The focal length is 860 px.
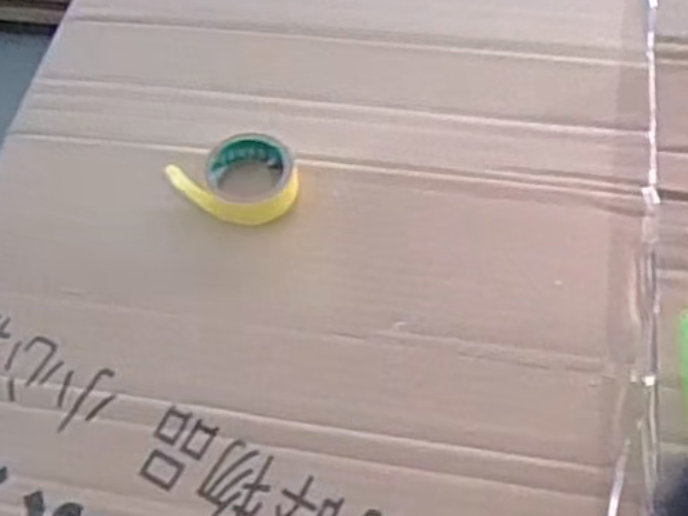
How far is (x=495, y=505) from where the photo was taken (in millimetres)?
365

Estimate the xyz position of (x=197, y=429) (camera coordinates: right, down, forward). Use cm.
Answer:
(-6.6, 7.7, 38.5)

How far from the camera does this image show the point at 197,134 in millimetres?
480

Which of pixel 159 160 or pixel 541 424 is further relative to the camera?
pixel 159 160

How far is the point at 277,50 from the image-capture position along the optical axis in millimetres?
516

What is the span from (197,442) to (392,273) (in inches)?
4.90

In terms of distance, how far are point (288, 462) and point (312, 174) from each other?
0.518 feet

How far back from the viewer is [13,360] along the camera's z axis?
0.41 meters

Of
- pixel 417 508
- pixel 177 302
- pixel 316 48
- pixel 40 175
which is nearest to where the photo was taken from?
pixel 417 508

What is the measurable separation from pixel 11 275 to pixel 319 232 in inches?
6.21

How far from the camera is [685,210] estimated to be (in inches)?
17.52

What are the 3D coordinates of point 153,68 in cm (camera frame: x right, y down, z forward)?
(-11.4, -11.3, 51.2)

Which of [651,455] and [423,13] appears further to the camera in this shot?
[423,13]

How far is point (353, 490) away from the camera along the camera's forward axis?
0.37 meters

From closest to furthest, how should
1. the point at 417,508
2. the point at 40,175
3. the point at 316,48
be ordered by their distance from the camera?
1. the point at 417,508
2. the point at 40,175
3. the point at 316,48

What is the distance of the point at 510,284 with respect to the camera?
16.67 inches

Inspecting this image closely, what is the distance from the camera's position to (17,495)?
369 mm

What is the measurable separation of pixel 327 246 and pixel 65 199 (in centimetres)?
14.6

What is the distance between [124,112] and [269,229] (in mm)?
126

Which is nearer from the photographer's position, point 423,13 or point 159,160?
point 159,160

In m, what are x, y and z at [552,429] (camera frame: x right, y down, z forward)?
(0.091, 0.075, 0.381)

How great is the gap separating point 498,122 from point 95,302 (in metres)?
0.24

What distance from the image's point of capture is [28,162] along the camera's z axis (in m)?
0.47
